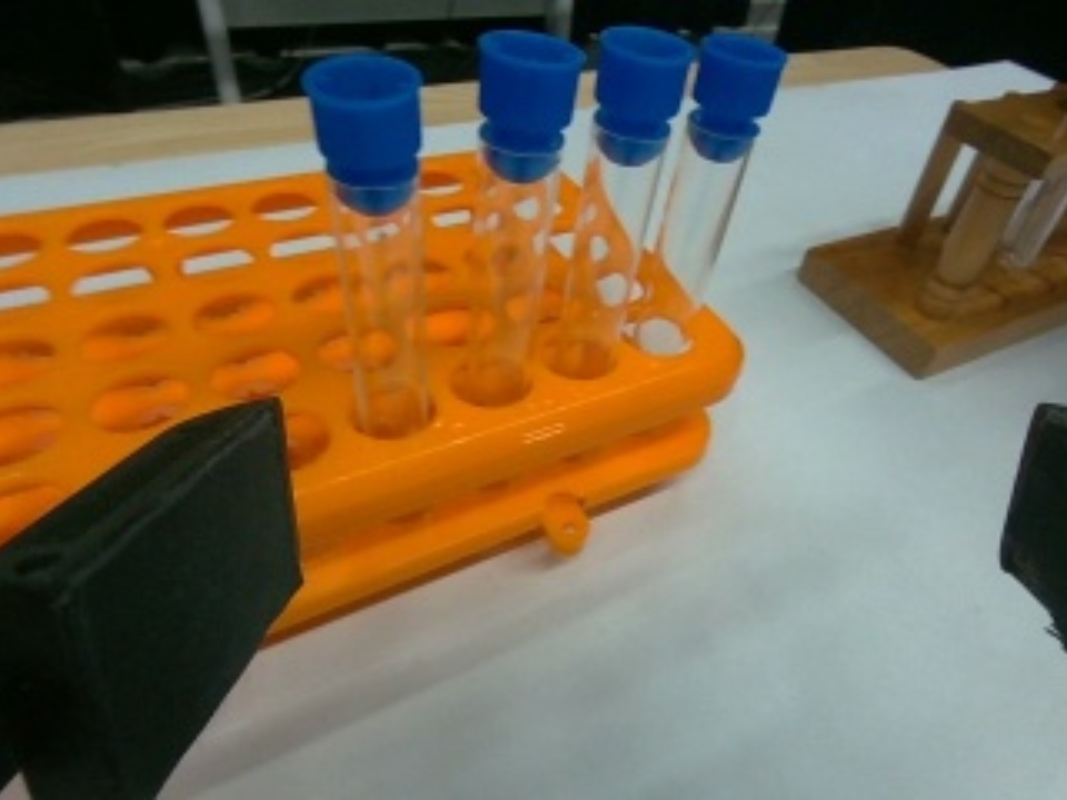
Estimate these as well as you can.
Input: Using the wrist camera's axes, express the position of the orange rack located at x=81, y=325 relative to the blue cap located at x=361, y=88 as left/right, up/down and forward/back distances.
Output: 79 mm left; 29 mm down; 54 mm forward.
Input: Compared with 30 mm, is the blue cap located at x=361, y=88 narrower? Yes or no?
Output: Yes.
